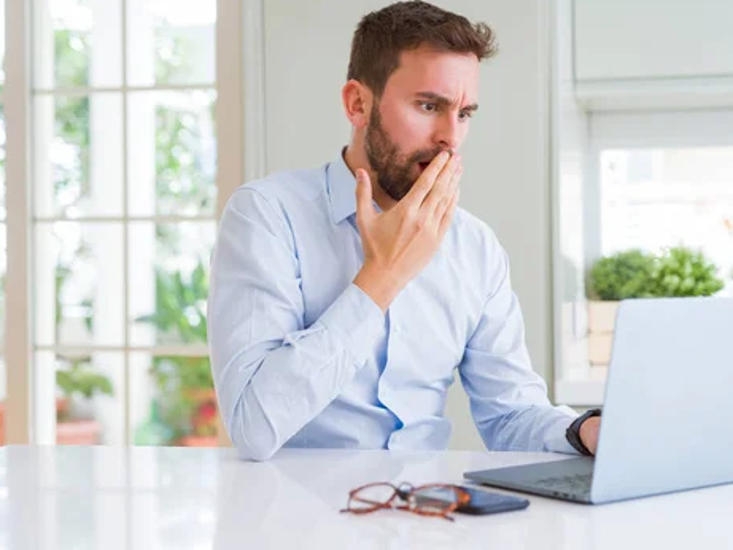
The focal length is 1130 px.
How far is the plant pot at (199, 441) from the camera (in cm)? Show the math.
Edges: (180, 441), (219, 441)
Actual size across the view ≈ 12.6 cm
Size in pixels = 219 - 180 = 39 px
Distance from the camera = focal length × actual size / size in pixels = 1130 × 12.6 / 39 = 365.1 cm
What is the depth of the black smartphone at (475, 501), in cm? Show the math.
Edges: (421, 489), (524, 509)
Actual size across the view ≈ 11.7 cm
Size in pixels = √((524 - 421)² + (509 - 489)²) = 105 px
Distance from the camera = focal length × actual size / size in pixels = 1130 × 11.7 / 105 = 125.9 cm
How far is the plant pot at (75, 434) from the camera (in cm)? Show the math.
Edges: (56, 432), (100, 432)
Actual size across the view ≈ 13.8 cm
Size in pixels = 100 - 56 = 44 px
Distance from the camera = focal length × actual size / size in pixels = 1130 × 13.8 / 44 = 354.4 cm
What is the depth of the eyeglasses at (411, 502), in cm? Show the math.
Edges: (349, 492), (469, 500)
Actual size across the view ≈ 13.5 cm
Size in pixels = √((469 - 349)² + (500 - 492)²) = 120 px
Distance from the camera = focal length × actual size / size in pixels = 1130 × 13.5 / 120 = 127.1 cm
